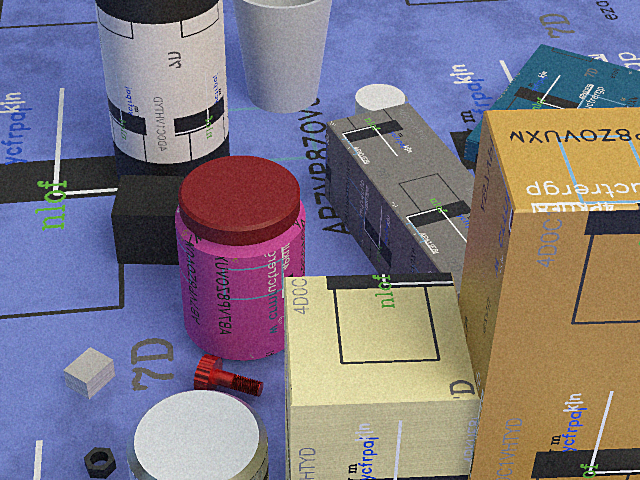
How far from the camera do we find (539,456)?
1.424 ft

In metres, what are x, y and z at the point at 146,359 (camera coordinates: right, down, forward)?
(-0.112, 0.077, 0.725)

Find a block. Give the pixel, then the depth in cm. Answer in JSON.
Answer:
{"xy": [146, 219], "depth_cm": 76.8}

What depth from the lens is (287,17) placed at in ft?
2.853

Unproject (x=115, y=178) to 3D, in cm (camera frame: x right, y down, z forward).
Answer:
(-15.9, -4.8, 87.0)

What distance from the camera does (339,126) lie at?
2.643ft

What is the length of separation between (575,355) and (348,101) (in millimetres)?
584

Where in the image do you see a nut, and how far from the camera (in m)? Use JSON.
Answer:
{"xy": [100, 456], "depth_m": 0.660}

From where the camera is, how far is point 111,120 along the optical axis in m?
0.826

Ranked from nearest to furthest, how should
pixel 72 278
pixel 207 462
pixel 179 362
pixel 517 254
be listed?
1. pixel 517 254
2. pixel 207 462
3. pixel 179 362
4. pixel 72 278

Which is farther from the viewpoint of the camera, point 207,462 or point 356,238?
point 356,238

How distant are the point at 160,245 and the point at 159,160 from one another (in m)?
0.071

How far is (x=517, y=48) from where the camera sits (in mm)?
1026

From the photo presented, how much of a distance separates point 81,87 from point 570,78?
0.419 m

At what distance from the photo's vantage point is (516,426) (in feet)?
1.383

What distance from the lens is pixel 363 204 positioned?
78.3 centimetres

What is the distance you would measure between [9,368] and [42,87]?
0.331m

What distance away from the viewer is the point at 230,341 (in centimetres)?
70.7

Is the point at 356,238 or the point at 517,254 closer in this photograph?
the point at 517,254
